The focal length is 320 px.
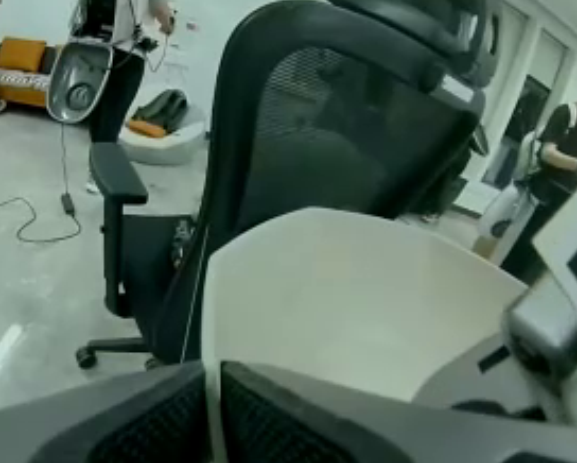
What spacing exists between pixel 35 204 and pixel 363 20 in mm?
1790

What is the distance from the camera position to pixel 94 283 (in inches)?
46.02

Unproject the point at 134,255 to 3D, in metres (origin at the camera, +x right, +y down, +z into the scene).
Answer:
(-0.373, 0.065, 0.722)

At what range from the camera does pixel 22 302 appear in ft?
3.051

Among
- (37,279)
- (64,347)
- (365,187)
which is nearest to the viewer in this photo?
(365,187)

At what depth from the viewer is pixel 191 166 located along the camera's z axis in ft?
8.010

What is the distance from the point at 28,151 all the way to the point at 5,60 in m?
1.509

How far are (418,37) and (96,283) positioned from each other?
1.350m

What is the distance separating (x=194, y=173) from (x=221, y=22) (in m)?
1.598

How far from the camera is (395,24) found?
0.935 feet

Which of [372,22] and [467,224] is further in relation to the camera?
[467,224]

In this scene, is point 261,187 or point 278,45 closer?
point 278,45

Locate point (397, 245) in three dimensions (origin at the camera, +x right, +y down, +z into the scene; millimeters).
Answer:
(88, 11, 261)

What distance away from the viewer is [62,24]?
7.652ft

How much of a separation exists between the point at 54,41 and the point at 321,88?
144.17 inches

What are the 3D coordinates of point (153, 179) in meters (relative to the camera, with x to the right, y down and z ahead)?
(-0.938, -0.365, 2.084)

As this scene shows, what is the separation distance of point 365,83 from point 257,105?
0.131 metres

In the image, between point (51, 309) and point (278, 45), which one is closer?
point (278, 45)

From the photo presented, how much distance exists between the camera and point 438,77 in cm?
32.9

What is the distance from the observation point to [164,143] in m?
2.245

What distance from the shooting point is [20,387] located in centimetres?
71.7

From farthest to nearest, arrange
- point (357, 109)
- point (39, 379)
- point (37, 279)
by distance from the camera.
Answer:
point (37, 279)
point (39, 379)
point (357, 109)

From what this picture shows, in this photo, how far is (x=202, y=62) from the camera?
280.7 cm
